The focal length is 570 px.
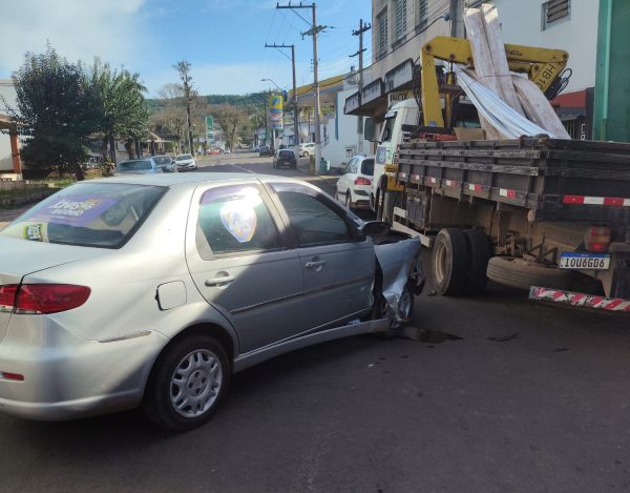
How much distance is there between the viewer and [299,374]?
445cm

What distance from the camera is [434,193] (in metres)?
7.62

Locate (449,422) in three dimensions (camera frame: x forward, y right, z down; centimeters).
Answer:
(362, 86, 112)

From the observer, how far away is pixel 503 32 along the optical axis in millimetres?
15680

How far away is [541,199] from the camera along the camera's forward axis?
14.5ft

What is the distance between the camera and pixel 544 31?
13945 mm

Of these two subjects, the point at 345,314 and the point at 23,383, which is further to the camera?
the point at 345,314

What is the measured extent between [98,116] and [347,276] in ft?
80.7

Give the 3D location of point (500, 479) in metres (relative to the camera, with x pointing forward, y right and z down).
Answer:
(2.98, 0.98, 1.23)

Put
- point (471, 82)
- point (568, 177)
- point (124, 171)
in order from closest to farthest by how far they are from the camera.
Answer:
point (568, 177), point (471, 82), point (124, 171)

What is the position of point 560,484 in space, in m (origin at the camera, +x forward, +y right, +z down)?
(2.94, 1.28, 1.24)

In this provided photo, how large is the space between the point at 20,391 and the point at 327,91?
4900 centimetres

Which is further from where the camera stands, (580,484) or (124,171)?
(124,171)

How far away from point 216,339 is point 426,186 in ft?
15.9

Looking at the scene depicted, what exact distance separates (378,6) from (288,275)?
29228 millimetres

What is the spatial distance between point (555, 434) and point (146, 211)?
9.45 ft

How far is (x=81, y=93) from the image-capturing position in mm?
25828

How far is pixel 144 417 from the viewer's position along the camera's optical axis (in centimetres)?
375

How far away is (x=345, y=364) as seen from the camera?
15.3ft

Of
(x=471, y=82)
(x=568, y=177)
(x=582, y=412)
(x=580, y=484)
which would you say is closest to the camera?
(x=580, y=484)

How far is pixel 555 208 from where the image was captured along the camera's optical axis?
4.41 meters

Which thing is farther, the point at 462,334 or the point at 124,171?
the point at 124,171

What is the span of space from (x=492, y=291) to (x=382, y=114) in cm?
1799
